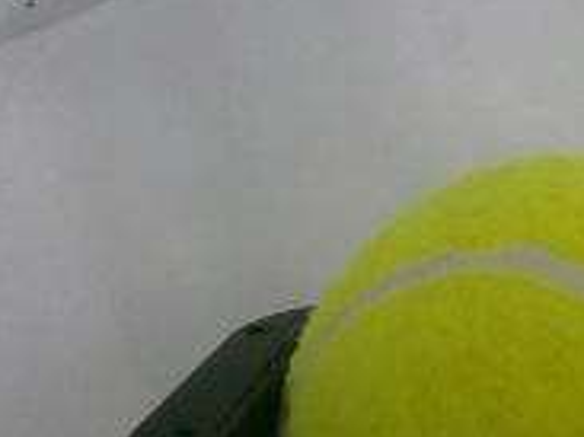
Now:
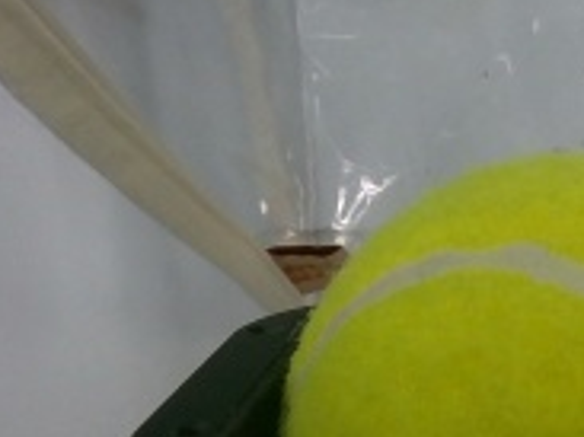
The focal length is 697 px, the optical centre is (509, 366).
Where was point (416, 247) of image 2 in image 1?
moved
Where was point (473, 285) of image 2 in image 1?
moved
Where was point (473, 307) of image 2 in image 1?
moved
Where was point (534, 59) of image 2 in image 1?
out of view
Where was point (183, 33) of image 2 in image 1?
out of view
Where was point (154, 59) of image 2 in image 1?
out of view
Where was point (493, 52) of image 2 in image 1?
out of view
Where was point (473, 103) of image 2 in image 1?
out of view
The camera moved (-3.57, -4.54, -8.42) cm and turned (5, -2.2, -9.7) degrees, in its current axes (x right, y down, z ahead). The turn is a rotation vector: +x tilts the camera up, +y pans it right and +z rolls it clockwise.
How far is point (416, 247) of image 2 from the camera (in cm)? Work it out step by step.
Same point in image 1: it moved, so can't triangulate
Depth ≈ 6.9 cm
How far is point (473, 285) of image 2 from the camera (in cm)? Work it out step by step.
Same point in image 1: it moved, so can't triangulate
Depth ≈ 6.4 cm
